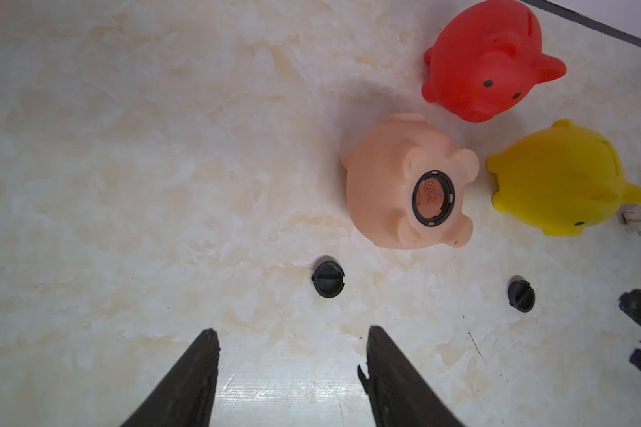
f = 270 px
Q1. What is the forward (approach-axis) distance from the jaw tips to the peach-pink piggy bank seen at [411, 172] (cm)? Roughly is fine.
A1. roughly 13 cm

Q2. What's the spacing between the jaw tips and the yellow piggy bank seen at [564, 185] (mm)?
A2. roughly 346 mm

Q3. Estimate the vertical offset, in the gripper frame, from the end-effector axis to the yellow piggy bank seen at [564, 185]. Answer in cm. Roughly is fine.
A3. down by 3 cm

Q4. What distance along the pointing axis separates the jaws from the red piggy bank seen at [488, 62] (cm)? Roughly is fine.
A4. roughly 23 cm

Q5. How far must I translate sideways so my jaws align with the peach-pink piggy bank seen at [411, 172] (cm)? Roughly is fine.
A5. right by 10 cm

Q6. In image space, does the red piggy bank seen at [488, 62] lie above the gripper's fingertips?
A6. yes

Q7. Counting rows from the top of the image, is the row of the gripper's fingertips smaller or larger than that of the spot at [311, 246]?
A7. larger

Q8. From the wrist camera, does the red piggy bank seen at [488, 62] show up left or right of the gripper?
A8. right

